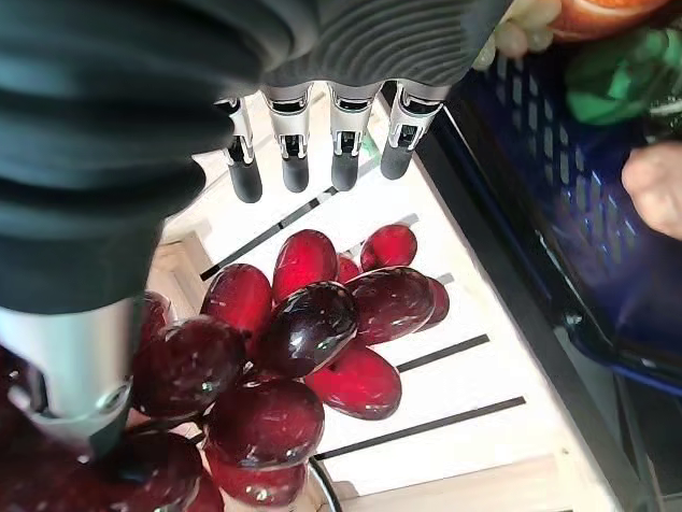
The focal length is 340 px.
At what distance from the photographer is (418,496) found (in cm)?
39.6

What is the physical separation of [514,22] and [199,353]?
1.056ft

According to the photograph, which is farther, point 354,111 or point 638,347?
point 638,347

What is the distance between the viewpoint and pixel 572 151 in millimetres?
356

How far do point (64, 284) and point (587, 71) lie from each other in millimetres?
410

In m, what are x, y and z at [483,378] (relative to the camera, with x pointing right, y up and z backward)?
(0.159, -0.137, -0.384)

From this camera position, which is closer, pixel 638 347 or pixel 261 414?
pixel 261 414

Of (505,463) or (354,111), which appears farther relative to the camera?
(505,463)

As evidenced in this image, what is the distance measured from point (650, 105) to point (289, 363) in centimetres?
39.2

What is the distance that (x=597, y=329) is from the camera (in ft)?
1.005

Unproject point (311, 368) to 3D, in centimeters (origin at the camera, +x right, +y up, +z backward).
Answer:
(-0.8, -3.0, -8.9)

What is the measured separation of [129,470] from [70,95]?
7.5 centimetres

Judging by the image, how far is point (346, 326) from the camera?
8.6 cm

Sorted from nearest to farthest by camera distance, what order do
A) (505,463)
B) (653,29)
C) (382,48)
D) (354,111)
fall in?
(382,48)
(354,111)
(653,29)
(505,463)

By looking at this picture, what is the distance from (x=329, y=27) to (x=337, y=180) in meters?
0.114

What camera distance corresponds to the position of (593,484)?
0.842ft

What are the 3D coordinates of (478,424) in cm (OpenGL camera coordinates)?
(15.7, -19.3, -39.1)

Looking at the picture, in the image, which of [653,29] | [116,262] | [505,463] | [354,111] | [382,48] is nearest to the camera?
[116,262]

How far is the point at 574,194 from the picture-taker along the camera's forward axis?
0.353 metres

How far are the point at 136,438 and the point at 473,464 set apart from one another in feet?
1.398

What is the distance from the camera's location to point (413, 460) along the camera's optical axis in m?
0.423

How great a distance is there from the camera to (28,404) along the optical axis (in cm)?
5.8

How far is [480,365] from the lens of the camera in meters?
0.384
